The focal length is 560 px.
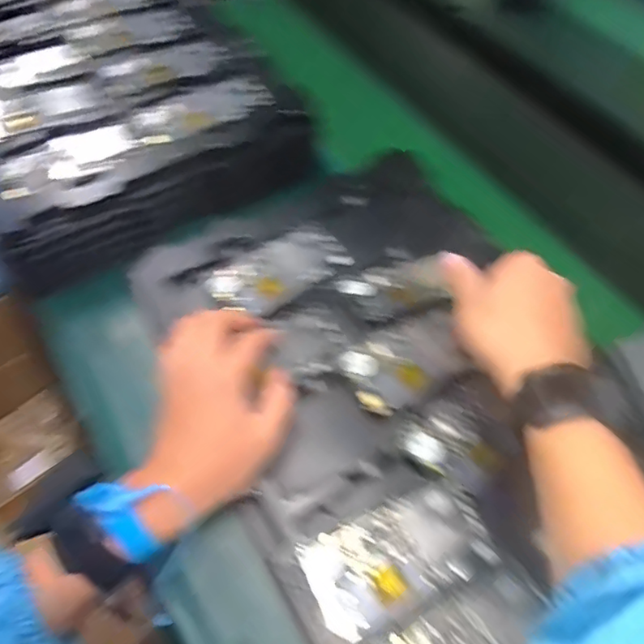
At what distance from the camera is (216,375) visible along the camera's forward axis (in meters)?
0.43

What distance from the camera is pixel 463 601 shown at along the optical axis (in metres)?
0.40

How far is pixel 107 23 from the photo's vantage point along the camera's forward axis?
25.83 inches

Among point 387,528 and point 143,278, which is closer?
point 387,528

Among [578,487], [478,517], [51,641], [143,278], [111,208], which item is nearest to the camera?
[578,487]

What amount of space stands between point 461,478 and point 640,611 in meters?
0.20

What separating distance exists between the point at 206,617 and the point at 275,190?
0.39m

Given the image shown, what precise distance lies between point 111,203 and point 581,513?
43.3 centimetres

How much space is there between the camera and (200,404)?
16.56 inches

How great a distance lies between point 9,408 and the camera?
3.743ft

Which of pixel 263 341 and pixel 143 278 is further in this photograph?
pixel 143 278

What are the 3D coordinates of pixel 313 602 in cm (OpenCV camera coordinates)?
(-0.6, 18.7, 38.4)

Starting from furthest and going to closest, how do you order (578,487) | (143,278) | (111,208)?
1. (143,278)
2. (111,208)
3. (578,487)

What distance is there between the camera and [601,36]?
918mm

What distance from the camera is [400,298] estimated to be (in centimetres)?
50.0

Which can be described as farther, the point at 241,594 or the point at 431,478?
the point at 431,478

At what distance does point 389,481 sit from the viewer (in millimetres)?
435

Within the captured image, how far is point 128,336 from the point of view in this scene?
55.5cm

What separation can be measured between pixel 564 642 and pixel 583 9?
96.2 cm

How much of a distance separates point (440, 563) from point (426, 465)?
0.07 metres

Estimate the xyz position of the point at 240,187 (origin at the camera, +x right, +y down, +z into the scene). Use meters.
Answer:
(-0.083, -0.137, 0.565)

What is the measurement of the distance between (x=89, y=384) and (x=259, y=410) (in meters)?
0.22

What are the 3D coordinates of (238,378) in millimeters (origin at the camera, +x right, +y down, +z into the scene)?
(-65, 43, 434)
